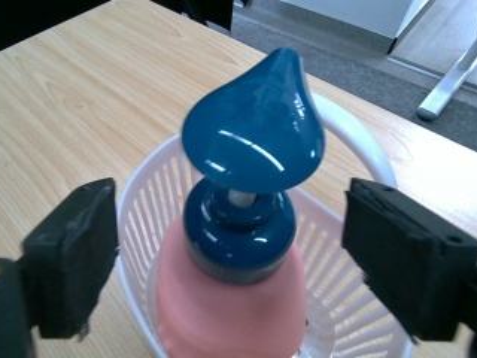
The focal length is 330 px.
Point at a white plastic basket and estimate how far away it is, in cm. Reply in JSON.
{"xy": [355, 330], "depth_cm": 16.7}
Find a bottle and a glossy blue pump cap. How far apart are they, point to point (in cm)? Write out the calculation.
Bottle: at (230, 264), depth ≈ 10.0 cm
Glossy blue pump cap: at (254, 136), depth ≈ 6.3 cm
Difference across the image ≈ 3.5 cm
Depth difference = 10.0 − 6.3 = 3.7 cm
Straight-line distance = √(difference across the image² + depth difference²) = √(3.5² + 3.7²) = 5.1 cm
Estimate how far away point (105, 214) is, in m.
0.084
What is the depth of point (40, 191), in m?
0.273
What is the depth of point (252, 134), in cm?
6.3
